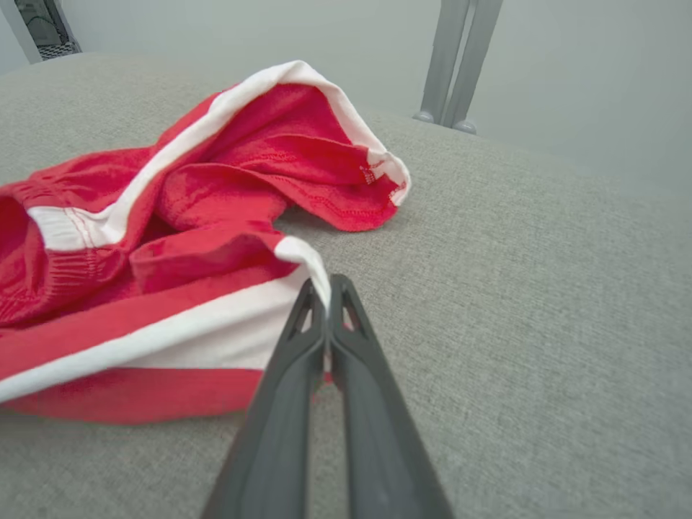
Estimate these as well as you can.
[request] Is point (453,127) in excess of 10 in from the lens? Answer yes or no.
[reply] Yes.
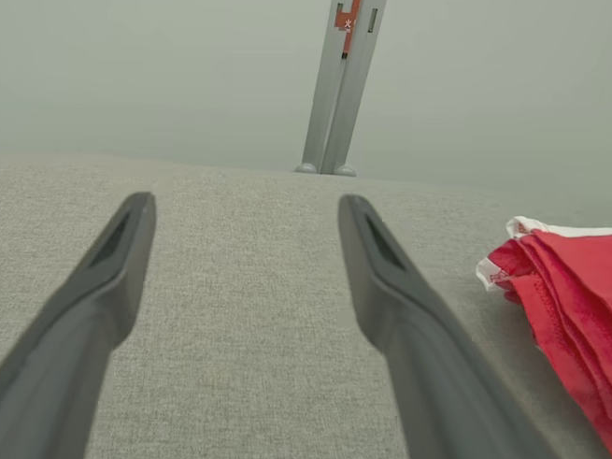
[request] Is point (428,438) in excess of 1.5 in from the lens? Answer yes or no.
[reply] Yes.
